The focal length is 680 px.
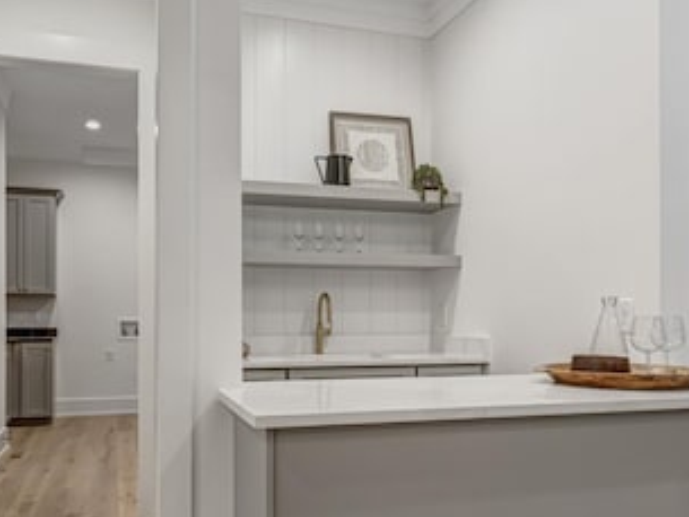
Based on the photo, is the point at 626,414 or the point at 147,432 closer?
the point at 626,414

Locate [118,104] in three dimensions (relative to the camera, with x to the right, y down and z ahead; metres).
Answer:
(-1.82, -1.21, 5.52)

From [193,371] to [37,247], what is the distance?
17.7 ft

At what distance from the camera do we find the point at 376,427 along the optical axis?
1.51 meters

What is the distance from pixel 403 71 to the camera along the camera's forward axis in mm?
4209

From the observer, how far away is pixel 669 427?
1.79 m

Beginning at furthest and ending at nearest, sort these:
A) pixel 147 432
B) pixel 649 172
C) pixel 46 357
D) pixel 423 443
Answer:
pixel 46 357, pixel 147 432, pixel 649 172, pixel 423 443

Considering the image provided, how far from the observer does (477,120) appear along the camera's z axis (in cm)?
371

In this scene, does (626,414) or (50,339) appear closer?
(626,414)

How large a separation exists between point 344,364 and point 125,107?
3.29 meters

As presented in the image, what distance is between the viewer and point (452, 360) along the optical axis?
359cm

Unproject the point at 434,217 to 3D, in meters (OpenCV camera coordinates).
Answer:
(0.53, -0.23, 4.18)

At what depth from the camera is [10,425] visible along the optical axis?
6.21 meters

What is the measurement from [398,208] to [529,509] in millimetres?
2530

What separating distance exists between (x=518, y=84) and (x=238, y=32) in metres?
1.78

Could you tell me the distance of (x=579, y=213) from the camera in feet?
9.52

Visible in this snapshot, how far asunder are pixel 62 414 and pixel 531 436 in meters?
6.30

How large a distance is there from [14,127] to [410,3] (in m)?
3.92

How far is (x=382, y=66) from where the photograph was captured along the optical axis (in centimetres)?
416

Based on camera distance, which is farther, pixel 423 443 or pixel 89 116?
pixel 89 116

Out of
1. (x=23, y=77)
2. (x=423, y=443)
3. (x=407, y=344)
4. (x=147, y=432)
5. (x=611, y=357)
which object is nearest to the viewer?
(x=423, y=443)

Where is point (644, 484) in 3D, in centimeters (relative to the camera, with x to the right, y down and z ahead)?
(77, 58, 175)

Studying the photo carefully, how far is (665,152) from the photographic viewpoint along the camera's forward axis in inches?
97.8
